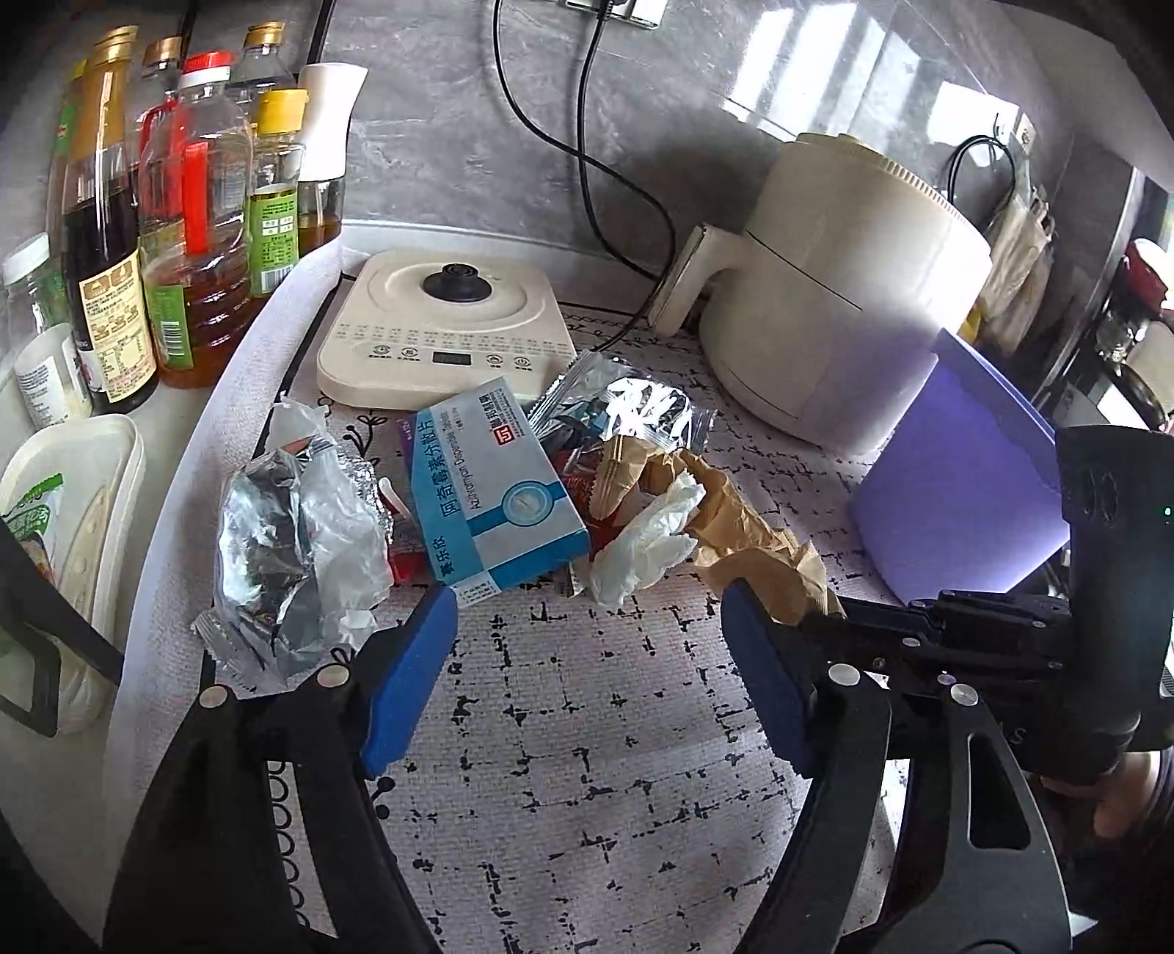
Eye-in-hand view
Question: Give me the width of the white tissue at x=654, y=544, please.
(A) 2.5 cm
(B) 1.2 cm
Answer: A

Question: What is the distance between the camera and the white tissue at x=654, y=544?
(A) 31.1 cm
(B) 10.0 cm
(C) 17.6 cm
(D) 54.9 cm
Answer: C

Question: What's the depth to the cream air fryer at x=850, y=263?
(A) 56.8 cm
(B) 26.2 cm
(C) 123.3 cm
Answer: B

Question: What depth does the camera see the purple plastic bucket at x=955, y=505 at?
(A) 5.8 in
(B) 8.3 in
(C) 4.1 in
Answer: B

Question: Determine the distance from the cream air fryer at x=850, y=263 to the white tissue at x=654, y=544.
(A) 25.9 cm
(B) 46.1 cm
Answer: A

